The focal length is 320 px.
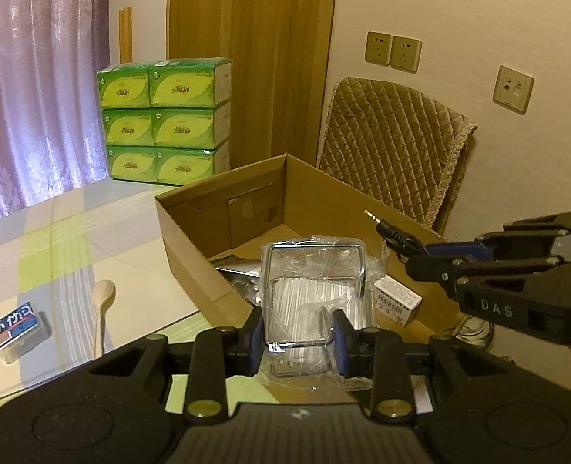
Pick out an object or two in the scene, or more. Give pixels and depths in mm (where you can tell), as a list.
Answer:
- open cardboard box [186, 237]
- small blue-labelled pack [19, 328]
- wooden spoon [102, 292]: 399 mm
- checked tablecloth [68, 237]: 493 mm

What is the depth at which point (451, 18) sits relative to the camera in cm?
56.4

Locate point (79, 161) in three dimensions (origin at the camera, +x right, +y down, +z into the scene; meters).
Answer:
(-0.991, -0.340, 1.305)

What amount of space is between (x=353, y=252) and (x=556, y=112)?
65.4 centimetres

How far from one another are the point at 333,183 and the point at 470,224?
1.678 ft

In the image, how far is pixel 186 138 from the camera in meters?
0.578

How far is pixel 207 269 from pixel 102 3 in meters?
1.401

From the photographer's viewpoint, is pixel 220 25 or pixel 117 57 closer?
pixel 220 25

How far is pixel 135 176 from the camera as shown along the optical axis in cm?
64.0

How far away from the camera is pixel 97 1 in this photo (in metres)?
0.938

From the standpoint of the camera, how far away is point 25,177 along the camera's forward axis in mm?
1151

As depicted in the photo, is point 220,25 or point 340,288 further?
point 220,25

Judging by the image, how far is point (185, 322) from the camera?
1.256ft

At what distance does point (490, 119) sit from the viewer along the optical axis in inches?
23.57

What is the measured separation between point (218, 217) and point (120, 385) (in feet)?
1.295

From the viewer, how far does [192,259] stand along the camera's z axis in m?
0.319

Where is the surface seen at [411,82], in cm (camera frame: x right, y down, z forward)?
(31.9, -38.6, 72.3)

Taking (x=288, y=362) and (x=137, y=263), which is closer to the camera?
(x=288, y=362)
